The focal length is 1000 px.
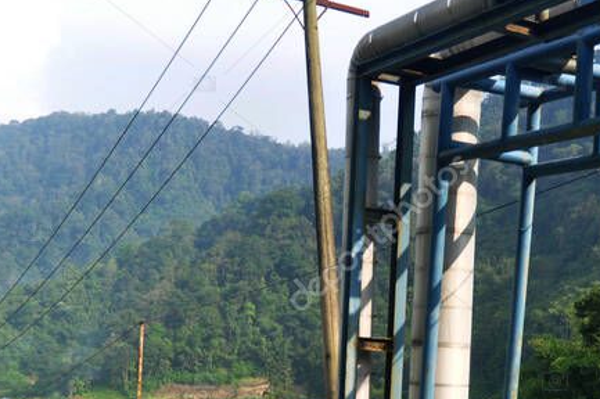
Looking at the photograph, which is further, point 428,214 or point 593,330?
point 593,330

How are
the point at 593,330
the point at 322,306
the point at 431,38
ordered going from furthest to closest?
1. the point at 593,330
2. the point at 322,306
3. the point at 431,38

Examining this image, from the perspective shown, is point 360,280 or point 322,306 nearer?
point 360,280

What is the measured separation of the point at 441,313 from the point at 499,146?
1659 millimetres

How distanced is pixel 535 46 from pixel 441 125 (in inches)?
47.5

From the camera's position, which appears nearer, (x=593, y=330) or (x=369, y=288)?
(x=369, y=288)

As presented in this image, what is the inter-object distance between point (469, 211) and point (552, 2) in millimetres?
2557

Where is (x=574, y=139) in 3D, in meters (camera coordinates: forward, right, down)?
(7.86, 2.14, -0.46)

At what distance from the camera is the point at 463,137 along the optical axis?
9635 millimetres

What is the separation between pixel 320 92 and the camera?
13496mm

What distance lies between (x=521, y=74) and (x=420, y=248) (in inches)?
71.8

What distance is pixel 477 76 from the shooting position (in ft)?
30.3

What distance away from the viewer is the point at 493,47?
909cm

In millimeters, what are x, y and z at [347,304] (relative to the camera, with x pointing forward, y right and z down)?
(9228, 439, 973)

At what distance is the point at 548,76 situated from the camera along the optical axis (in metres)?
9.45

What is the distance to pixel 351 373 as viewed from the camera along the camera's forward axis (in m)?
9.12

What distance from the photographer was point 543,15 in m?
8.15

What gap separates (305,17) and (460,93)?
469 centimetres

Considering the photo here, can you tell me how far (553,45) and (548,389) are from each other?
34.7 m

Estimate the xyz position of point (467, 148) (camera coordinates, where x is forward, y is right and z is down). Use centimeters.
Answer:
(921, 153, -45)

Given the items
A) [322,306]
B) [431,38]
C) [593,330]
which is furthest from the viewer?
[593,330]

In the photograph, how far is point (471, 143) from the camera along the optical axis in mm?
9455

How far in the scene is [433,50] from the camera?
8833 millimetres
